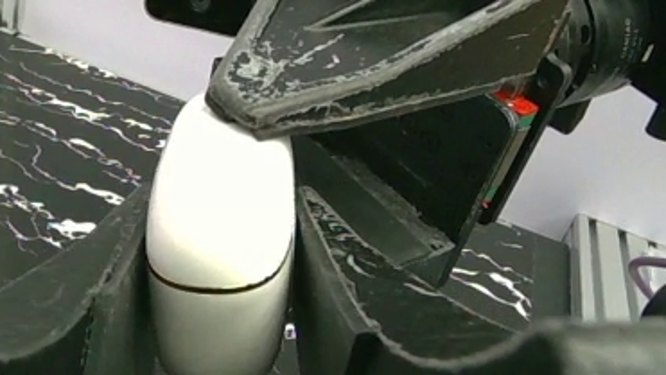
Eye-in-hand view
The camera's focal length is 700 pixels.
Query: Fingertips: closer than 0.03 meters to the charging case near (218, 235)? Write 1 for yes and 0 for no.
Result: 0
